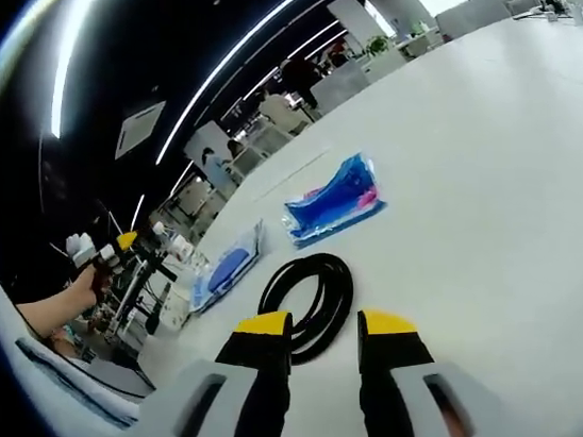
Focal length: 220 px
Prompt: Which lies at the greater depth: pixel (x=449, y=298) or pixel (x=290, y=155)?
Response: It's pixel (x=290, y=155).

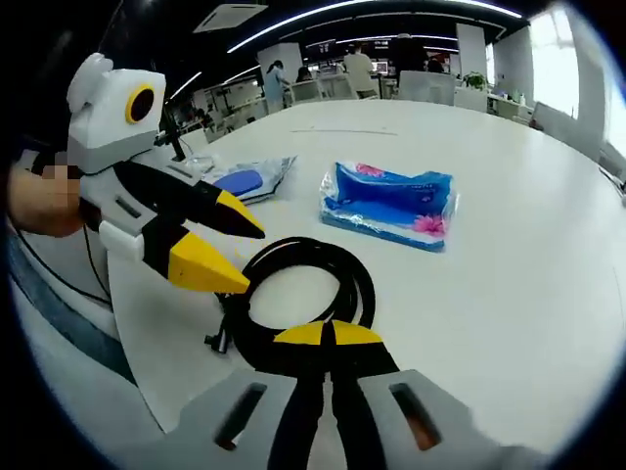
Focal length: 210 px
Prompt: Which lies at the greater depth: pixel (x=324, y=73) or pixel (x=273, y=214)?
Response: It's pixel (x=324, y=73).

